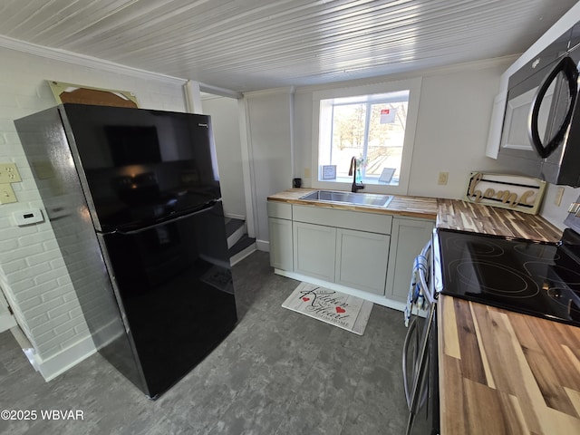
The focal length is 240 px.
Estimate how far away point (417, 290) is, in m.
1.189
